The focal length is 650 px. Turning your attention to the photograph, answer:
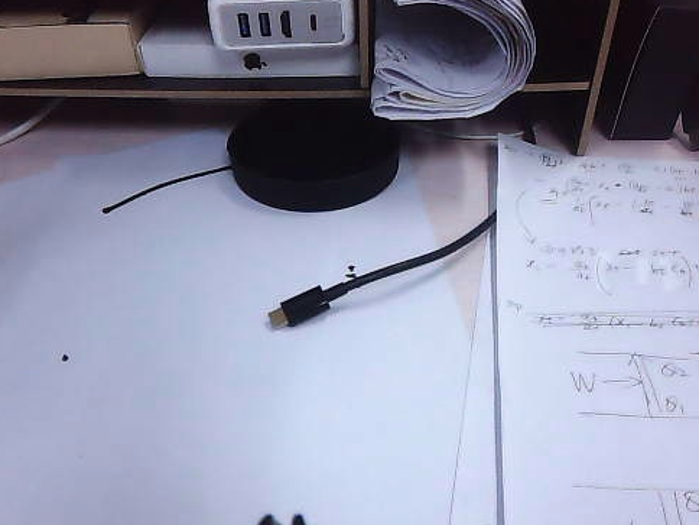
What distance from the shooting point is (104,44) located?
37.5 centimetres

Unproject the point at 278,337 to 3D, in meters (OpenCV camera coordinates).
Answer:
(-0.031, 0.032, 0.281)

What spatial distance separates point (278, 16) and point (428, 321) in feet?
0.601

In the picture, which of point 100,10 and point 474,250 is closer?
point 474,250

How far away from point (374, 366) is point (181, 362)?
3.15 inches

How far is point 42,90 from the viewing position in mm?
387

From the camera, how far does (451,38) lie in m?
0.354

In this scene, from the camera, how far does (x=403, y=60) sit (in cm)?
34.0

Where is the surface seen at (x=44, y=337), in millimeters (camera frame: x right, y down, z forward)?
(-132, 32, 284)

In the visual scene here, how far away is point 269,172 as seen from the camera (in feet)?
1.157

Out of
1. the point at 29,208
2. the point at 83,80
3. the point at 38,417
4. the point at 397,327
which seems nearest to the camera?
the point at 38,417

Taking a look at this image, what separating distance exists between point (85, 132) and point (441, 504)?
0.332 metres

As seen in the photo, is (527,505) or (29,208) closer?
(527,505)

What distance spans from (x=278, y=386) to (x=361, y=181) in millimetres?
133

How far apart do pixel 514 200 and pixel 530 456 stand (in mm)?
159

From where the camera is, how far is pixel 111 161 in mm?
398

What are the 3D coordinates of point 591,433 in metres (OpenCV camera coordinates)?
(0.088, 0.062, 0.239)

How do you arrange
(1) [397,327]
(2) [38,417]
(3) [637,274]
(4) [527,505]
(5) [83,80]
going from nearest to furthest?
(4) [527,505]
(2) [38,417]
(1) [397,327]
(3) [637,274]
(5) [83,80]

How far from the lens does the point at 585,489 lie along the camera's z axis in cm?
22.2

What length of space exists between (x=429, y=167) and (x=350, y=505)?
21.9 centimetres

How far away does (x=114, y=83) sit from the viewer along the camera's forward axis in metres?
0.387

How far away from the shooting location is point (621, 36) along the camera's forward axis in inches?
15.05

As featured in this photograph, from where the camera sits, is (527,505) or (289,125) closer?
(527,505)
